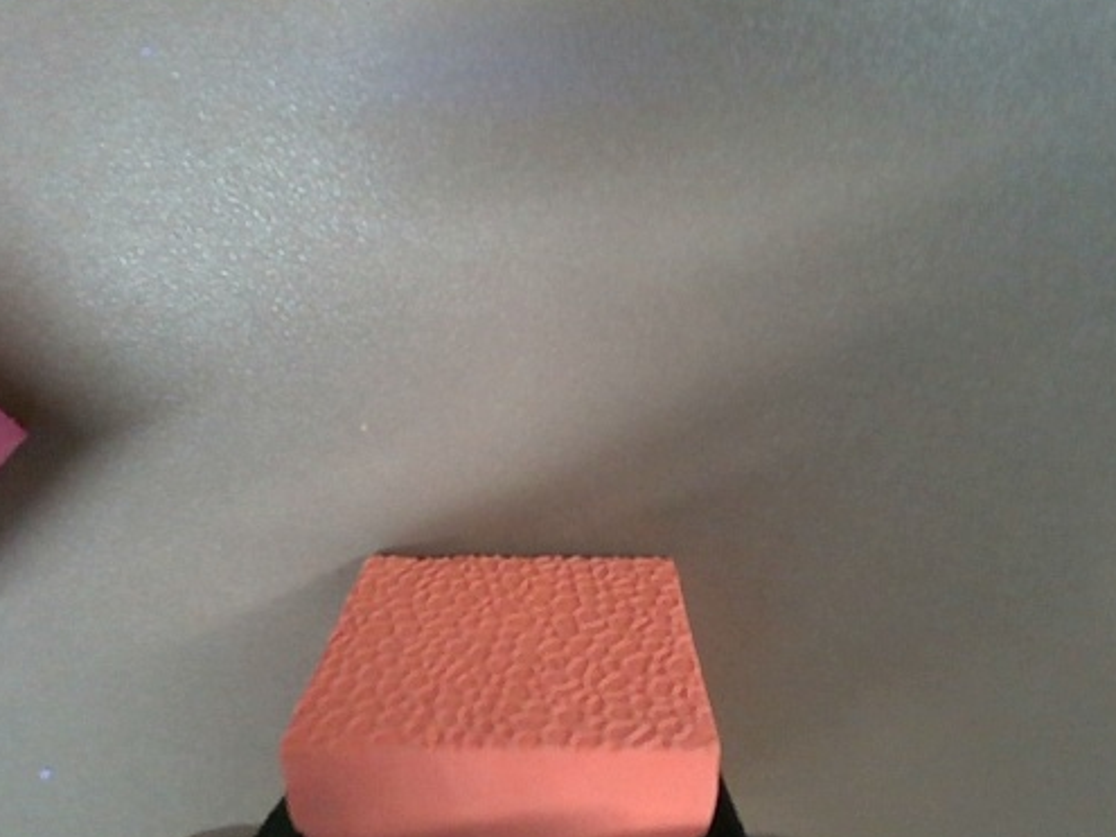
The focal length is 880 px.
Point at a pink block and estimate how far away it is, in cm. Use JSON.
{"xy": [501, 743], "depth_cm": 11.7}
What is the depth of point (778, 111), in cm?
14.3
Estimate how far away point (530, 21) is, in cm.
13.8
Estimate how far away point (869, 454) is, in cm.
16.4
